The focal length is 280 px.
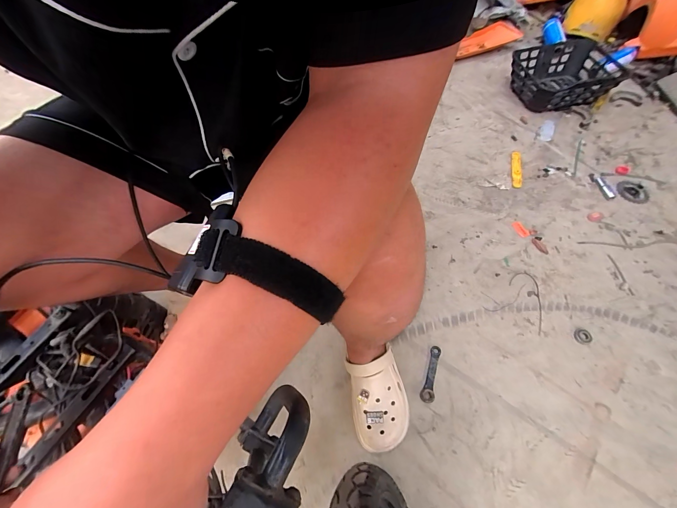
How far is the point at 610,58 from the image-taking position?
1004mm

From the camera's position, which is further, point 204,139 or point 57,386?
point 57,386

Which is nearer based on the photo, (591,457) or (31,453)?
(31,453)

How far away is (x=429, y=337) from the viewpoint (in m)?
0.695

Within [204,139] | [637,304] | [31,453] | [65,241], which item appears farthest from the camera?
[637,304]

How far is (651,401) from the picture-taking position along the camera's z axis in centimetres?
61.0

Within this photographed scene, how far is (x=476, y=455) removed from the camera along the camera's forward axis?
1.924 feet

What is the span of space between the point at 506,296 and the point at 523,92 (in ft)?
2.451

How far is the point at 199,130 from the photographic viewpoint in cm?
27.4

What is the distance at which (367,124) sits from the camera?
15.3cm

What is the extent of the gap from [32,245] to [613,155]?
53.16 inches

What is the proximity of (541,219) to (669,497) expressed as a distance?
644 mm

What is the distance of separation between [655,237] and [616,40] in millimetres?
936

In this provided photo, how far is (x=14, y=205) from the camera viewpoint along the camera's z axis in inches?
11.62

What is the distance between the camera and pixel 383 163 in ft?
0.511

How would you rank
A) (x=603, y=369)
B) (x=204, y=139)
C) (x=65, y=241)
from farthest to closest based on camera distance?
1. (x=603, y=369)
2. (x=65, y=241)
3. (x=204, y=139)

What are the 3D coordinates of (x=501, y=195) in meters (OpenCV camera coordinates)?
(0.495, -0.177, 0.863)

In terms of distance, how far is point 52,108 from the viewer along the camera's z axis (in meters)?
0.346

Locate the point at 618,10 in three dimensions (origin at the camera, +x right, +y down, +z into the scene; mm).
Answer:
(1055, -919, 1072)

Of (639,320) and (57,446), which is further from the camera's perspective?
(639,320)

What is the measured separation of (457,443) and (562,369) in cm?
29.6

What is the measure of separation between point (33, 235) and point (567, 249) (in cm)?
104.6

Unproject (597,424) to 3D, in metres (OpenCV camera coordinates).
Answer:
(0.546, 0.359, 0.599)
